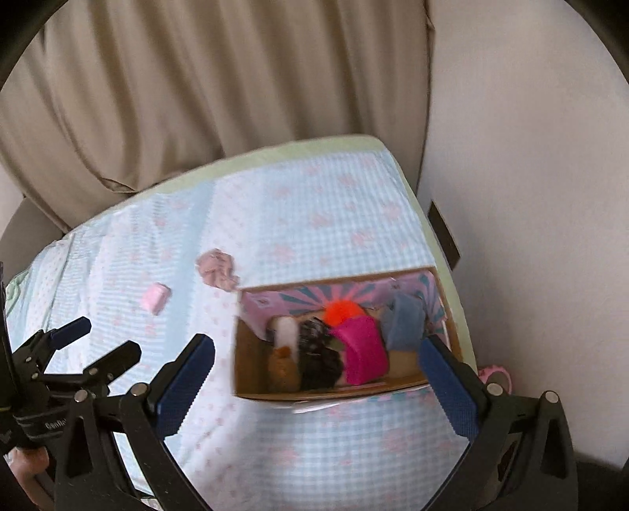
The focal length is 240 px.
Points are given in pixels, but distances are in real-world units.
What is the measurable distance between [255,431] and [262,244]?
1.215 ft

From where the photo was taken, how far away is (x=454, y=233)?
614 mm

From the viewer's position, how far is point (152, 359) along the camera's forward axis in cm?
40.3

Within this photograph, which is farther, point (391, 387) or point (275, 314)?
point (275, 314)

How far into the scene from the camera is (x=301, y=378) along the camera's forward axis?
1.067ft

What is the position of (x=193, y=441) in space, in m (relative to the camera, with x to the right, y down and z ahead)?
(-0.214, 0.313, 0.302)

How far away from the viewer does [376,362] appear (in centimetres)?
30.8

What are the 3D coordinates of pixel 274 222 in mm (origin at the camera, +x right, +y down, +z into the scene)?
(-93, -94, 542)

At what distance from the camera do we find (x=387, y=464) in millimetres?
255

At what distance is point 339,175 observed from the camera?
59.4 cm

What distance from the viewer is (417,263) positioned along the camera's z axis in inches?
16.64

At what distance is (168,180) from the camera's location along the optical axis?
2.468 feet

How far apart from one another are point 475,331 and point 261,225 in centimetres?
61.7

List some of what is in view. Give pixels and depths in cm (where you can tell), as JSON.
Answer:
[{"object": "cardboard box", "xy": [252, 362], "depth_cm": 33.0}, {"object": "orange pompom", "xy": [342, 311], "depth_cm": 36.0}, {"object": "grey-blue cloth", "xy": [403, 322], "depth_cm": 31.7}, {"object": "tan plush", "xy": [283, 368], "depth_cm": 32.1}, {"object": "plain wall", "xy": [531, 197]}, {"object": "magenta cloth", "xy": [362, 350], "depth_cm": 30.2}]

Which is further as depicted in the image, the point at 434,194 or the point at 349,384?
the point at 434,194

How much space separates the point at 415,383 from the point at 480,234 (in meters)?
0.418

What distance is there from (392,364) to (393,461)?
162mm

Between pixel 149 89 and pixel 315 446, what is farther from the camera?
pixel 149 89
